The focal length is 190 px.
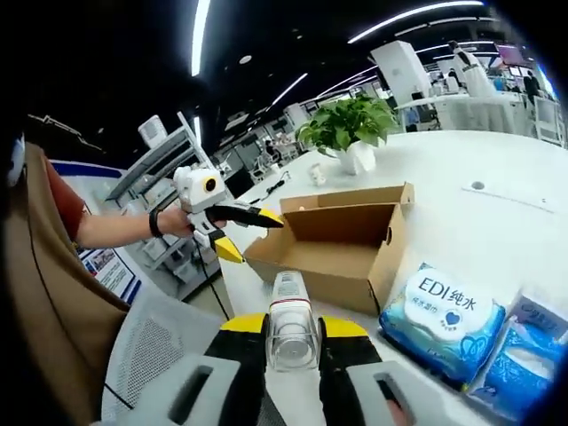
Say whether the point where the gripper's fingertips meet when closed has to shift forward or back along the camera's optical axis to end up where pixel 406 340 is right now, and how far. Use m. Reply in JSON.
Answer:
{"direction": "forward", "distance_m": 0.022}

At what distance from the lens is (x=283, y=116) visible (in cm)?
571.9

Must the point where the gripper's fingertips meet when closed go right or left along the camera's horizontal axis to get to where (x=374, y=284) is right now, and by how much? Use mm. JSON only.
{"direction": "right", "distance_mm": 83}

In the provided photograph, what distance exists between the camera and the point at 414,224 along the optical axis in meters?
0.326

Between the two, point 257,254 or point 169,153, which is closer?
point 257,254

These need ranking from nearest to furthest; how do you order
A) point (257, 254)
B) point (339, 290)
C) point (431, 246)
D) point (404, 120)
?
point (339, 290), point (431, 246), point (257, 254), point (404, 120)

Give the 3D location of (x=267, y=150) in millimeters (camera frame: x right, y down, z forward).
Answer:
(-884, -2712, 6025)

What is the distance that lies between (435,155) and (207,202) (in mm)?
720

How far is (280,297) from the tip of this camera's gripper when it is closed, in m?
0.022

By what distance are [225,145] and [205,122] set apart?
169.5 centimetres

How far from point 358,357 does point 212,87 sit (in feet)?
13.765

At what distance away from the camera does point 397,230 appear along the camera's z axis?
0.825 feet

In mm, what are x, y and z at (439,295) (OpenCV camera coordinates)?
(151, 68, 140)

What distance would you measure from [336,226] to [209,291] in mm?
2147

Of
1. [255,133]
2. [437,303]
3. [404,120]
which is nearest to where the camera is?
[437,303]

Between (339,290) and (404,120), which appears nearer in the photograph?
(339,290)

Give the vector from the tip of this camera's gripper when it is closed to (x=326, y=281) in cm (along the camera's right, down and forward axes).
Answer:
(3.3, 1.6, 11.5)

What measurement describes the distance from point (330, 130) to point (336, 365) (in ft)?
2.227

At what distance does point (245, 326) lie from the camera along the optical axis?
84 millimetres

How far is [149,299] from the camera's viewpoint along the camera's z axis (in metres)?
0.258

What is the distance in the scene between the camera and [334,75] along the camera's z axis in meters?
4.411

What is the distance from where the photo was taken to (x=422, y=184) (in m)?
0.412

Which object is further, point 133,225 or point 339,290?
point 133,225

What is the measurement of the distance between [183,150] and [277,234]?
10.885ft

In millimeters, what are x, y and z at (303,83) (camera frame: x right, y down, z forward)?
(306, -4514, 4532)

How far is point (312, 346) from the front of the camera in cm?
7.7

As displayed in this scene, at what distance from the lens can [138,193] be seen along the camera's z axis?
266.3 cm
